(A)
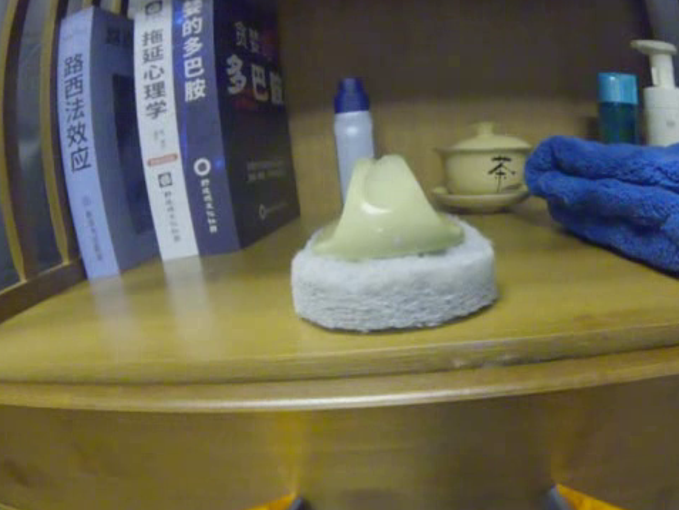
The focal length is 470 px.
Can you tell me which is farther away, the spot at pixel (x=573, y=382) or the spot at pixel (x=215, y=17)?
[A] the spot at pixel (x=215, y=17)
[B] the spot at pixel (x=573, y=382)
A

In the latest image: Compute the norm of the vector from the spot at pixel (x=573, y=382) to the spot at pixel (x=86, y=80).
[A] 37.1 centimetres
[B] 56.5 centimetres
A

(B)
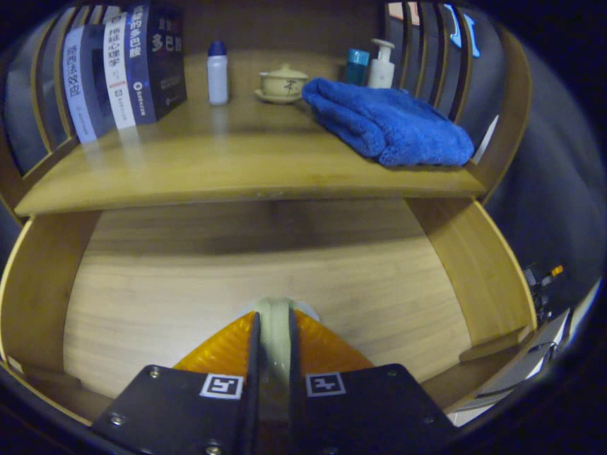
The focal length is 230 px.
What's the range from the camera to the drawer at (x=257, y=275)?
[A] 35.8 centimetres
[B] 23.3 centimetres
B

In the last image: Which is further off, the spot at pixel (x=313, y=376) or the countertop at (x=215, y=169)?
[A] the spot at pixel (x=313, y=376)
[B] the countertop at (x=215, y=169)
B

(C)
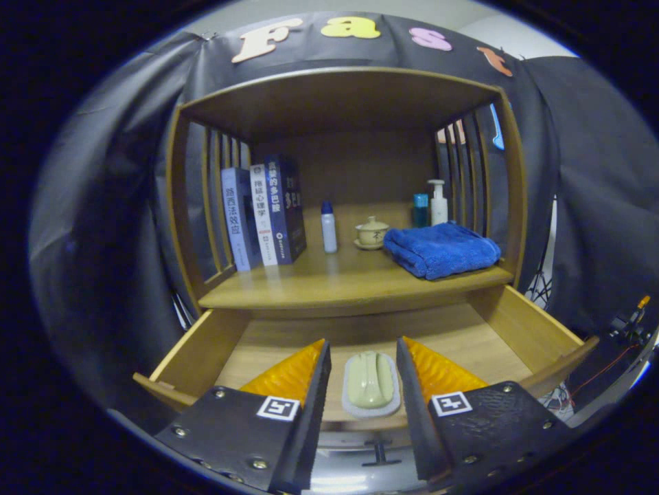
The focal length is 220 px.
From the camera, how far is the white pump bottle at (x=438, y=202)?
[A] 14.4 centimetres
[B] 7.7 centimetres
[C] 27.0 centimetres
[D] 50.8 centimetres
D

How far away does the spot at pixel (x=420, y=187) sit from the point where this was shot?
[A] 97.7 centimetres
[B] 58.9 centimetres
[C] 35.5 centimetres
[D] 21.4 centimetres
B

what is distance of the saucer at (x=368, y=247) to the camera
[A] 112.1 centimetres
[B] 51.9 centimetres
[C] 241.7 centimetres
B

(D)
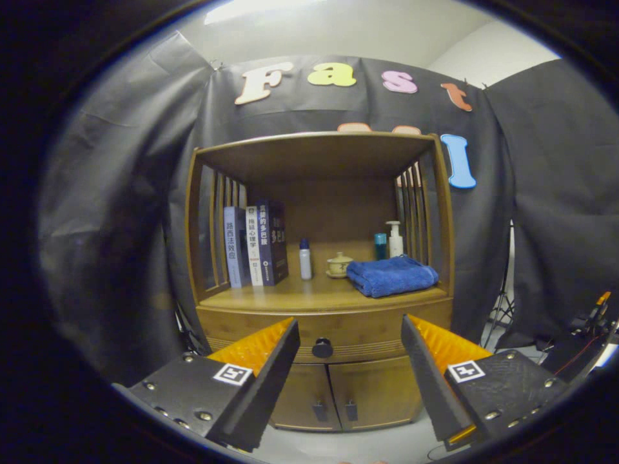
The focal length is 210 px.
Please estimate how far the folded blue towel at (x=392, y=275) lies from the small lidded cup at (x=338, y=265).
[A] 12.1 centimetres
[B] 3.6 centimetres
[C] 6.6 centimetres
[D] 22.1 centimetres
D

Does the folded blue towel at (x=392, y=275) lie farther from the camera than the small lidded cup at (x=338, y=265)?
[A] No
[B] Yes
A

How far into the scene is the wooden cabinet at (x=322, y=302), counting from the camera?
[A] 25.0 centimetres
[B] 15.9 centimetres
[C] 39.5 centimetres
C

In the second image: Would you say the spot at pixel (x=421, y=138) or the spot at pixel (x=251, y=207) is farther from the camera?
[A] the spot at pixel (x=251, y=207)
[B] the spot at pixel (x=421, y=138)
A

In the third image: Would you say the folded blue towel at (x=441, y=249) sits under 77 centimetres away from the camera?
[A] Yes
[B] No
A

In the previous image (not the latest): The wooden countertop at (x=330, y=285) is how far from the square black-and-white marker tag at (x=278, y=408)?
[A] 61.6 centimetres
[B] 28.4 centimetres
B

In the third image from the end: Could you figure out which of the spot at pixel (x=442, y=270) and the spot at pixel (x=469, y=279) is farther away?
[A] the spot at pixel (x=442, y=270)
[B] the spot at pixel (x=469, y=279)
A

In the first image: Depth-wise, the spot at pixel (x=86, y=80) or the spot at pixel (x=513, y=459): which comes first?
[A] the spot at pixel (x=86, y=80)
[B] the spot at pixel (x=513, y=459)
B

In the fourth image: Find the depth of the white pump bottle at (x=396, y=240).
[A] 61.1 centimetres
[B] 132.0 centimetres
A

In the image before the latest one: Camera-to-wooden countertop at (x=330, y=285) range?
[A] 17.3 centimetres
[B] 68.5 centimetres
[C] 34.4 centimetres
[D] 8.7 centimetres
C

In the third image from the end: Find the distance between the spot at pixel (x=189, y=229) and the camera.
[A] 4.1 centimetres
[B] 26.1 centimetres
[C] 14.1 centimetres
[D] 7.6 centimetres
B

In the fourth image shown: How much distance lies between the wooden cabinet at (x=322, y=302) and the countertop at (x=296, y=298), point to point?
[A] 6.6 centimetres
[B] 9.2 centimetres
A

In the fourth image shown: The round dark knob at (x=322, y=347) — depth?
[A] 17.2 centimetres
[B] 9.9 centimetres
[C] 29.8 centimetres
C

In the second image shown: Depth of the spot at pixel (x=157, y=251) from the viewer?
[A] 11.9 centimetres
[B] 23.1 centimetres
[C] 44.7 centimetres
B

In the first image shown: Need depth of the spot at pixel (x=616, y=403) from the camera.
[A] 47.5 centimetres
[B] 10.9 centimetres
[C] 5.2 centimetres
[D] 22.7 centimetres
B

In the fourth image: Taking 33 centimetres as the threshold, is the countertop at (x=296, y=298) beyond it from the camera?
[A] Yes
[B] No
A

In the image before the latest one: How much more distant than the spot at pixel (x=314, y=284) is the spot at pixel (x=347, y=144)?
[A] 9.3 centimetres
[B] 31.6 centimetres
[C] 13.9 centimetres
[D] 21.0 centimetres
D

